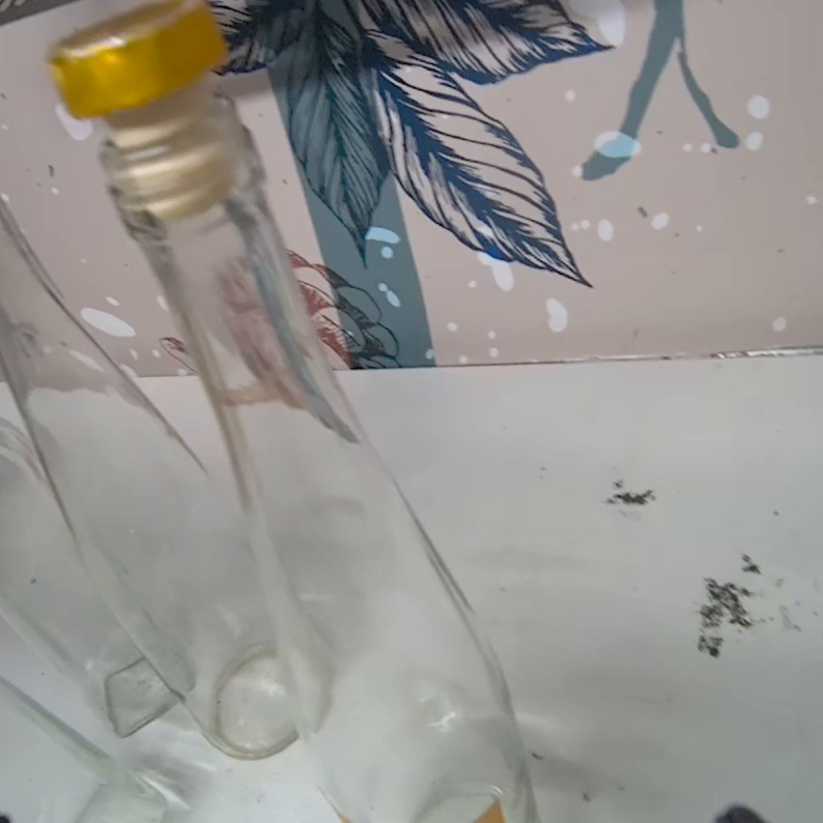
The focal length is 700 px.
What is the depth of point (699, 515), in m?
0.433
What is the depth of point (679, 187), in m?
0.499
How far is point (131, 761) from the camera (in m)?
0.419
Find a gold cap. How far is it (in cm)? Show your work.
Pixel: (148, 50)
Edge pixels: (58, 90), (216, 24)
Apparent size = sqrt((216 - 58)**2 + (90 - 24)**2) = 171 px
True size ~ 2.8 cm
Distance = focal length * true size / apparent size = 700 * 2.8 / 171 = 11.5 cm
